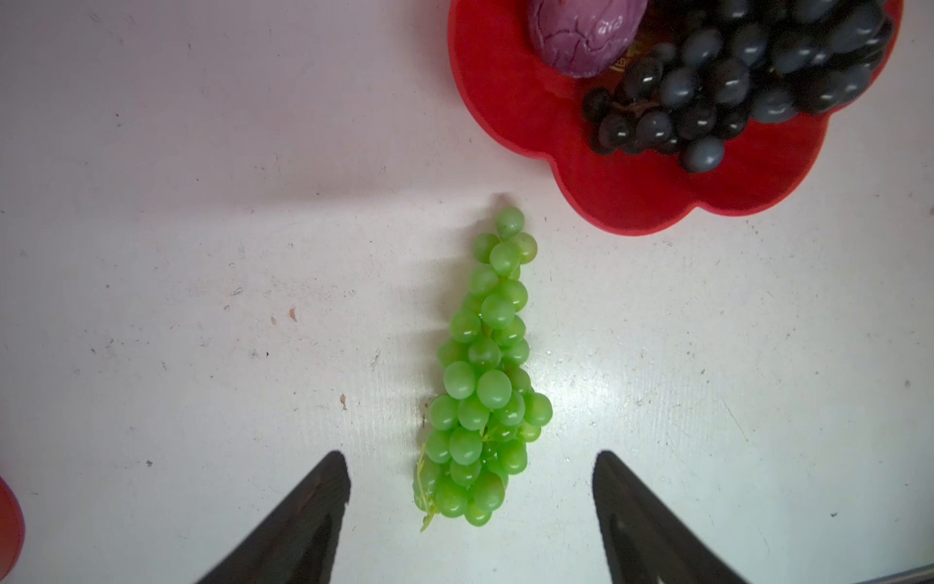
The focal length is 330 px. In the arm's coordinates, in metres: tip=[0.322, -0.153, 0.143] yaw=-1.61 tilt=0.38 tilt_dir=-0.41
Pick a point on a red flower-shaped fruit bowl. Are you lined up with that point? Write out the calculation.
Red flower-shaped fruit bowl: pixel (634, 195)
Going straight down, the gripper lands at: (445, 368)
Gap right in the image ≈ 0.112 m
Gap up in the image ≈ 0.088 m
Image right, in the arm's axes = (cos(yaw), sin(yaw)) = (cos(-1.61), sin(-1.61)) = (-0.039, -0.999)
Image up, in the arm's axes = (-sin(yaw), cos(yaw)) = (0.999, -0.039)
Move = gap right · image right + gap up · image up = 0.112 · (-0.039, -0.999) + 0.088 · (0.999, -0.039) = (0.084, -0.115) m
Target = tip + move = (0.322, -0.153) + (0.084, -0.115) = (0.406, -0.268) m
Length of the move = √(0.084² + (-0.115)²) = 0.142 m
Lined up (within 0.02 m)? 0.142 ≥ 0.02, so no
